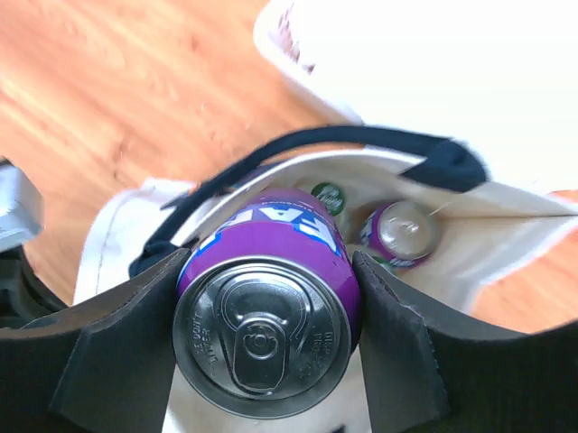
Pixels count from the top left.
Given point (349, 64) and the beverage can at (266, 308), return the one farther from the camera.
Point (349, 64)
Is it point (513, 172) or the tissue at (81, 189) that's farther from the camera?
Tissue not visible
